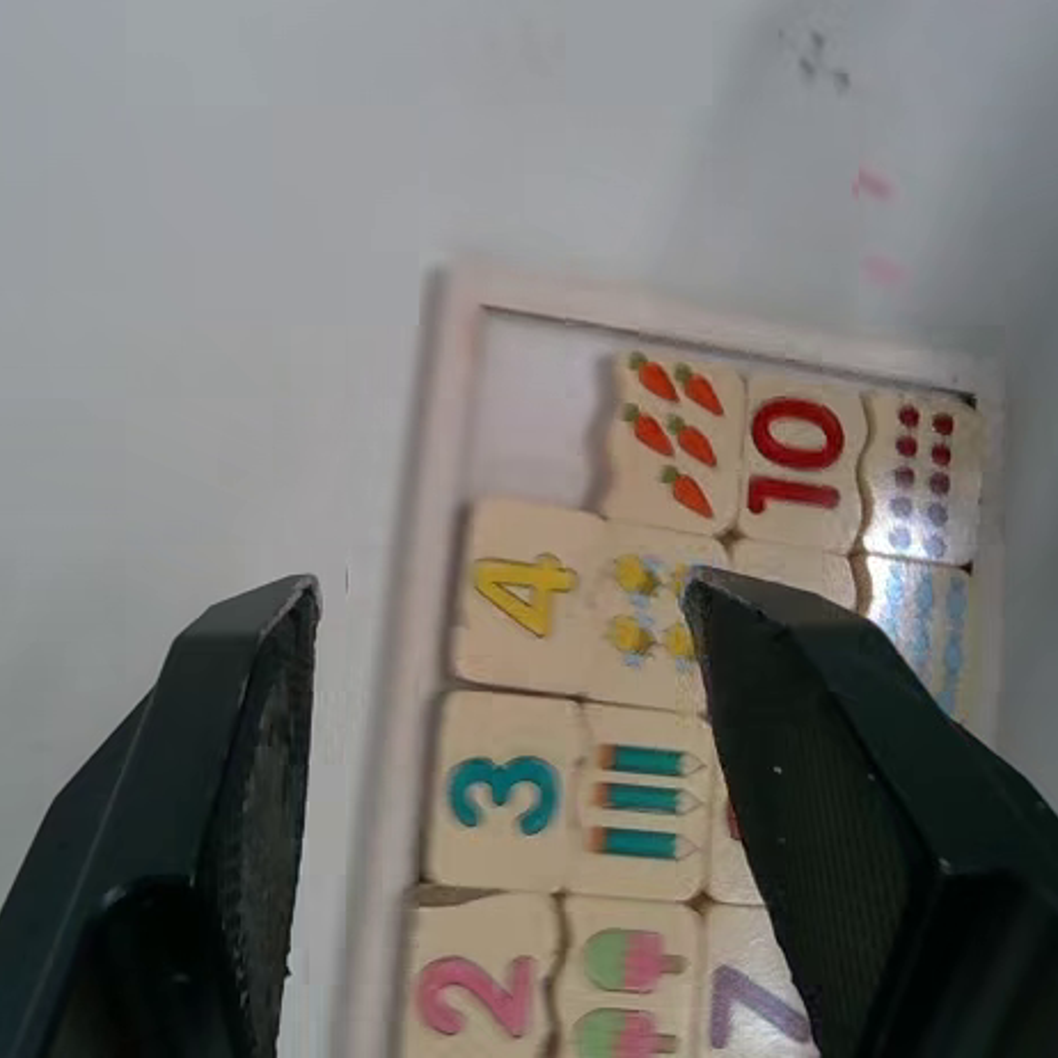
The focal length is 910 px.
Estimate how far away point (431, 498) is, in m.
0.177
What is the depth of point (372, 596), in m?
0.174
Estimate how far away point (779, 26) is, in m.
0.205
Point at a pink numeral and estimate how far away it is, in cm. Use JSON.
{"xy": [452, 972], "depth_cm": 16.2}
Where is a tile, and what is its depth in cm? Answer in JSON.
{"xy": [809, 427], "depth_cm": 19.0}
